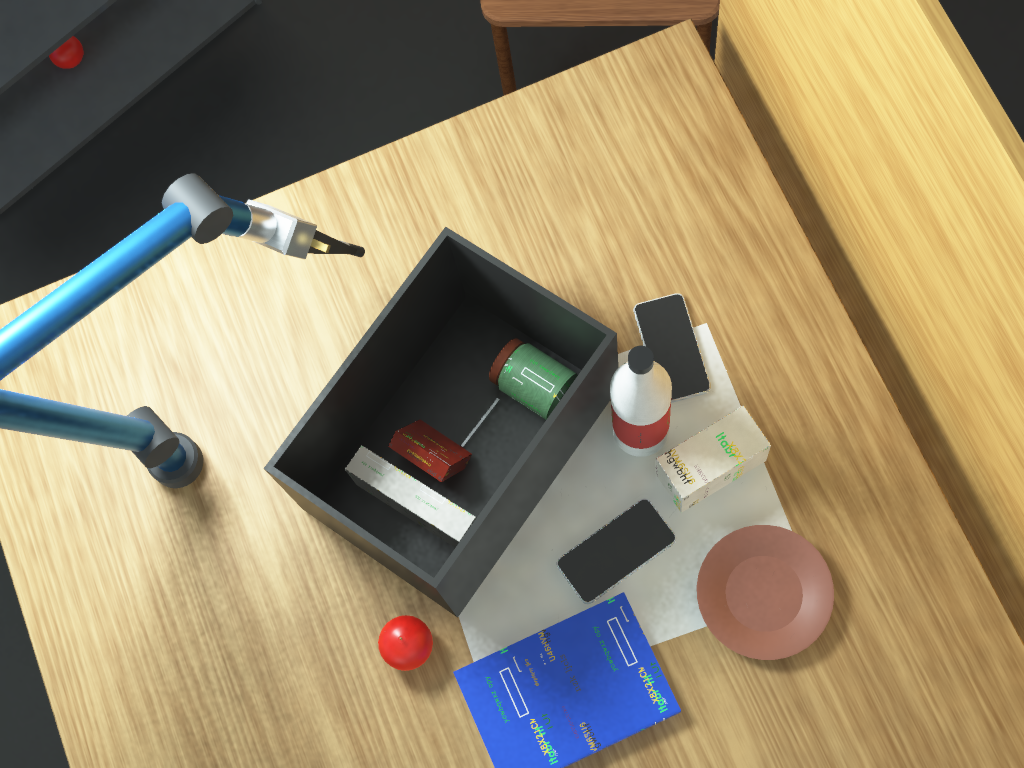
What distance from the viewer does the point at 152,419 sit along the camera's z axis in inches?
75.39

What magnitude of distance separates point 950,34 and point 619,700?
896mm

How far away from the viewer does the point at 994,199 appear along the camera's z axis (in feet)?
5.07

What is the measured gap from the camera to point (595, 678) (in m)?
1.90

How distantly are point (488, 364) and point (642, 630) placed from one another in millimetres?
422

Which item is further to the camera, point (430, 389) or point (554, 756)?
point (430, 389)

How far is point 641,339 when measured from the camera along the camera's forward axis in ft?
6.74

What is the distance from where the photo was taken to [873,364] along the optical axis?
201.5cm

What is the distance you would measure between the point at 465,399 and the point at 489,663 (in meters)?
0.36

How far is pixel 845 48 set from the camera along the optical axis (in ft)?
5.86

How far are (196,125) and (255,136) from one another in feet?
0.44

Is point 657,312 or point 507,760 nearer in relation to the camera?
point 507,760

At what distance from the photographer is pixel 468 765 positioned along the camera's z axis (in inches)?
74.74

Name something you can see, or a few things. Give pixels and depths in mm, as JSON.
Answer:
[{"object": "phone", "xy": [673, 344], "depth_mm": 2038}, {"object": "box", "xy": [409, 496], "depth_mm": 1920}]

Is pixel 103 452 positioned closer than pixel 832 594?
No

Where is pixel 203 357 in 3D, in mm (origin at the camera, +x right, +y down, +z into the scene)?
(-434, -37, 2099)

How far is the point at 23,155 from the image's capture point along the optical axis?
3.23 metres

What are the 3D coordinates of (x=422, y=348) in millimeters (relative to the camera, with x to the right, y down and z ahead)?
(-123, -49, 2050)
